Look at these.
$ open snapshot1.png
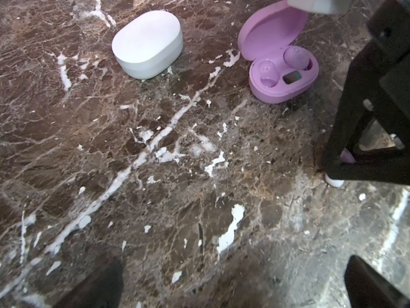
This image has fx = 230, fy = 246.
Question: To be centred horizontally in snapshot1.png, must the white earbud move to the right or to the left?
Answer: left

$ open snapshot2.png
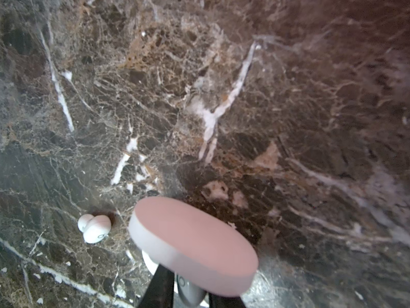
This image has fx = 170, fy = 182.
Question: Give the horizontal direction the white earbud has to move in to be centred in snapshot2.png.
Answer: right

